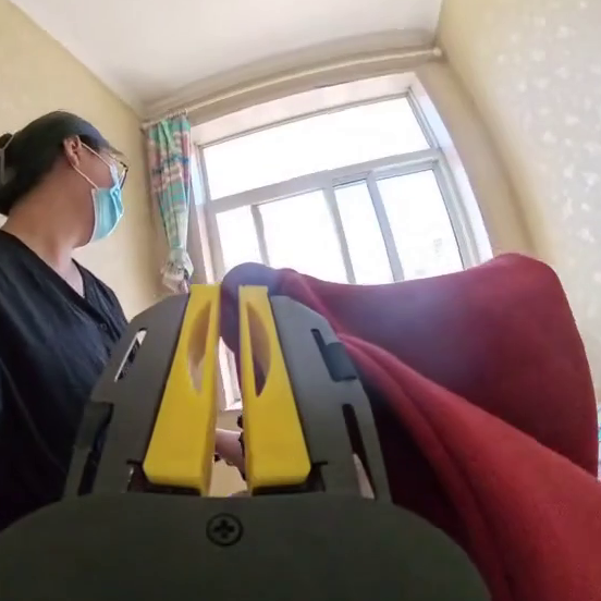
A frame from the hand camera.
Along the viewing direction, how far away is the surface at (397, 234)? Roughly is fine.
It's roughly 186 cm from the lens.
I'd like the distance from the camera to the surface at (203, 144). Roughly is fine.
204 cm or so.
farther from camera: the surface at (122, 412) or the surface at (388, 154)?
Looks like the surface at (388, 154).
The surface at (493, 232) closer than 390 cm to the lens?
yes
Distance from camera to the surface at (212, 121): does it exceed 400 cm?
no
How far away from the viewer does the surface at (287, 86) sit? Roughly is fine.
I'd say 173 cm.
